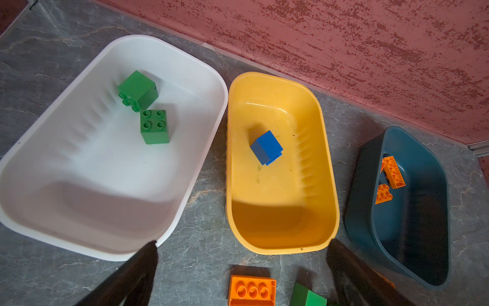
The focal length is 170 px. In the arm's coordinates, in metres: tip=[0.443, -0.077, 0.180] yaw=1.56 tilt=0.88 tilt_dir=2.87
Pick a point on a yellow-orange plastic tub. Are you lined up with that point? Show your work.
Yellow-orange plastic tub: pixel (277, 212)
Where the gripper would land if it went straight down: (206, 235)
Gap right in the picture: about 0.114 m
Gap up in the picture: about 0.030 m
Picture right, in the arm's axes = (cos(yaw), sin(yaw)) = (cos(1.56), sin(1.56)) = (0.011, 1.000)
Picture up, in the arm's axes = (-sin(yaw), cos(yaw)) = (-1.000, 0.011)
Move = gap right * picture right + gap up * picture up = 0.114 * (0.011, 1.000) + 0.030 * (-1.000, 0.011) = (-0.029, 0.114) m
New position = tip + move = (0.443, -0.077) + (-0.029, 0.114) = (0.414, 0.037) m
Distance to move = sqrt((-0.029)^2 + 0.114^2) = 0.118 m
Lined up (within 0.02 m)? 0.118 >= 0.02, so no
